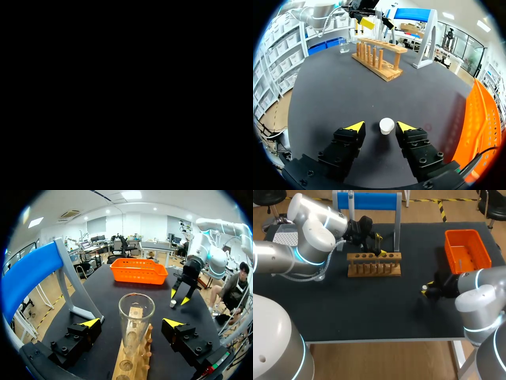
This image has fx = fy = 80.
<question>please estimate depth for the black table at column 332, row 90</question>
<answer>around 0.192m</answer>
<question>the depth at the surface at column 417, row 43?</question>
<answer>around 2.814m</answer>
<question>am i right that the small white stopper at column 387, row 126 is further from camera than the surface at column 410, row 108
True or false?</question>
<answer>false</answer>
<question>Straight-line distance, the surface at column 435, row 75 to the surface at column 417, row 43?</question>
<answer>around 3.450m</answer>
<question>Need depth of the surface at column 410, row 97 from the camera.</question>
<answer>around 0.187m</answer>
